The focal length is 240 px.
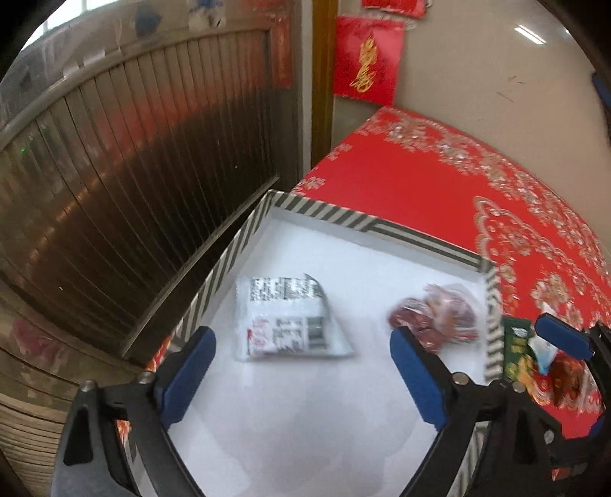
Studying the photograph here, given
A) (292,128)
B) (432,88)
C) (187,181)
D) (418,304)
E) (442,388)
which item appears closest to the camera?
(442,388)

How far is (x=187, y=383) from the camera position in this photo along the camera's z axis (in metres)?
0.075

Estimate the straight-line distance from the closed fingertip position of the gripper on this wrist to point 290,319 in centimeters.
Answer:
1.9

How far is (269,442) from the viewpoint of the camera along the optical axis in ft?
0.396

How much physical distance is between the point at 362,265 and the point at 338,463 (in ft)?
0.520

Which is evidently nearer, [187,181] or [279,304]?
[279,304]

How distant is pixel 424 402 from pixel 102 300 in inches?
16.37

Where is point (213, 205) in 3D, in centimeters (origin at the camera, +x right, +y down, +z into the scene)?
(-18.0, -11.8, 44.7)

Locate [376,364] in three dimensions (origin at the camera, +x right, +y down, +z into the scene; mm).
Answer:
(53, 72, 151)

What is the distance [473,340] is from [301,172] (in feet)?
2.225

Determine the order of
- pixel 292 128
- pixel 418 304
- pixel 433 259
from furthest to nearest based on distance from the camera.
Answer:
pixel 292 128 → pixel 433 259 → pixel 418 304

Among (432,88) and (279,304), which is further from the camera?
(432,88)

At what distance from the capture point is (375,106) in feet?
1.661

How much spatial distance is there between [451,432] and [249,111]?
52.6 cm

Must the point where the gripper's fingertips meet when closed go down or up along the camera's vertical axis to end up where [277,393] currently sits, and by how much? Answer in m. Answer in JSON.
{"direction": "down", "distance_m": 0.053}

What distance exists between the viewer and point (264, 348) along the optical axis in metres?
0.144

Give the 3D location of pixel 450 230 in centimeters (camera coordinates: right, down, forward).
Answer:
(17.0, -3.8, 22.8)

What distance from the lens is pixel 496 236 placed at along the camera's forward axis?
226mm

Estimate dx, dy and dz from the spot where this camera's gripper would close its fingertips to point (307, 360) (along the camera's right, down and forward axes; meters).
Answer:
(0.005, 0.033, 0.024)

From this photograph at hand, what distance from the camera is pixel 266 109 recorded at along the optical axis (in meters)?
0.436

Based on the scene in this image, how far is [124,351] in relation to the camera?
13.22 inches

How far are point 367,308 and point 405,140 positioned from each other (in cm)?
33.6

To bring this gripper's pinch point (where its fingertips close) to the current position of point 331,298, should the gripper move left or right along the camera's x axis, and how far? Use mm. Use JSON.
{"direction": "right", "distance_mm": 24}

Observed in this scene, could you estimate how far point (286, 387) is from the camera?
14.4 cm

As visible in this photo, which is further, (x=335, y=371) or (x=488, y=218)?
(x=488, y=218)

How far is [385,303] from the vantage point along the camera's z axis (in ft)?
0.582

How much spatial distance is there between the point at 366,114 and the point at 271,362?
2.143ft
